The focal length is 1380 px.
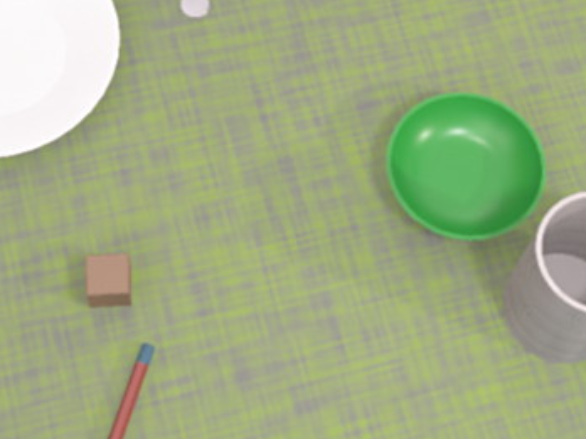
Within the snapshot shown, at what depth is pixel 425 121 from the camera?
98.2 cm

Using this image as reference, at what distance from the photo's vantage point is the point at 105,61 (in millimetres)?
984

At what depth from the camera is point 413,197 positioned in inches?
38.06

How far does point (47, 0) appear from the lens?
1.013m

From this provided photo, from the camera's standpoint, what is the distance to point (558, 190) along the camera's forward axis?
98.4 cm

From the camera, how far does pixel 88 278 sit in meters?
0.914

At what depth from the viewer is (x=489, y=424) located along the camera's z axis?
920 mm
